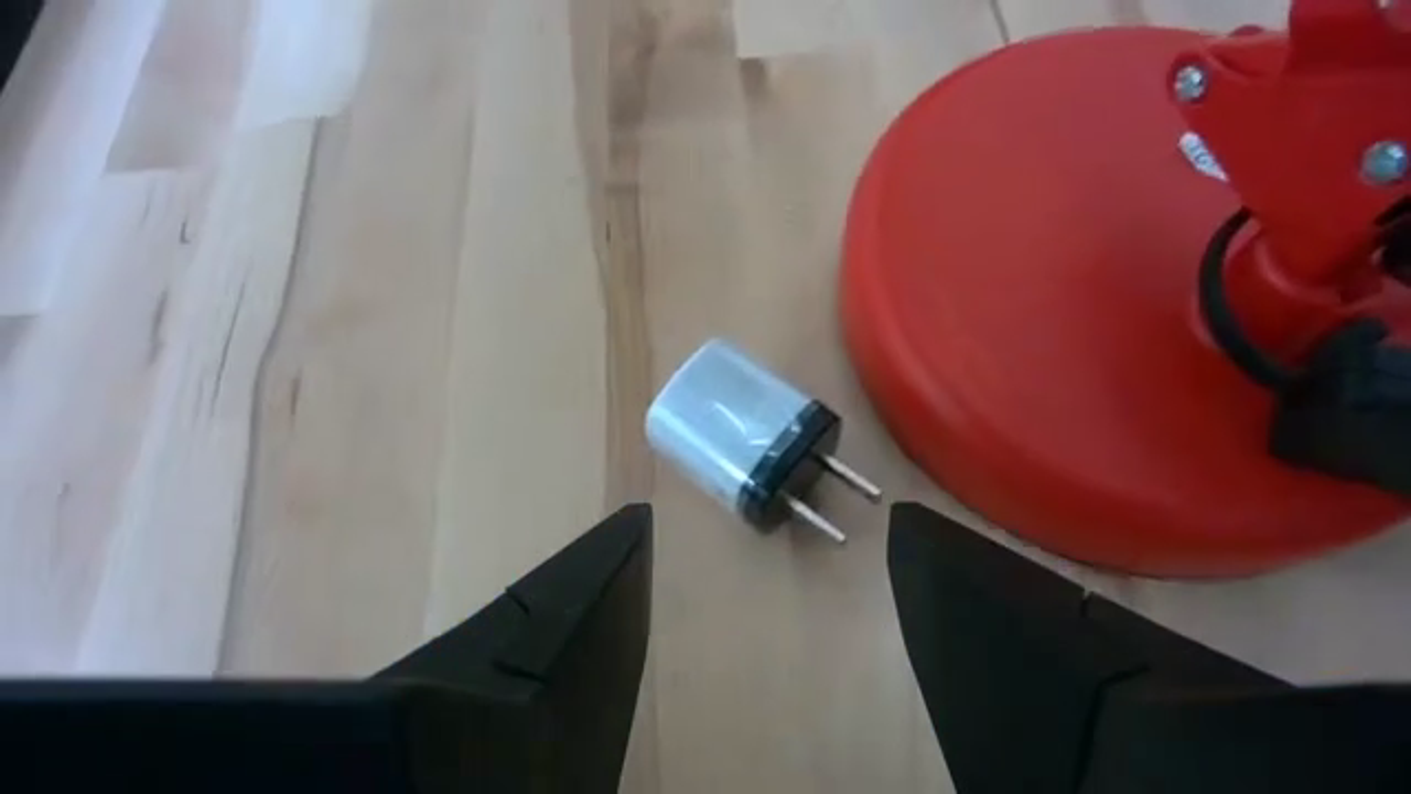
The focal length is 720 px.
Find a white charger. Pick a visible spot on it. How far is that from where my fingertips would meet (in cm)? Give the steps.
Where the fingertips would meet: at (778, 528), depth ~ 11.0 cm
White charger: at (741, 431), depth ~ 14.7 cm
Forward = object depth - fingertip depth = 14.7 - 11.0 = 3.7 cm
Right of the fingertips ~ -0.4 cm
Down from the fingertips ~ -1.3 cm
Straight-line distance = sqrt(forward**2 + right**2 + down**2) = sqrt(3.7**2 + (-0.4)**2 + (-1.3)**2) = 3.9 cm
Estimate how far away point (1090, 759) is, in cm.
6.0
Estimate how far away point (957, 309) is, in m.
0.157
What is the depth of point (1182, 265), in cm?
15.5
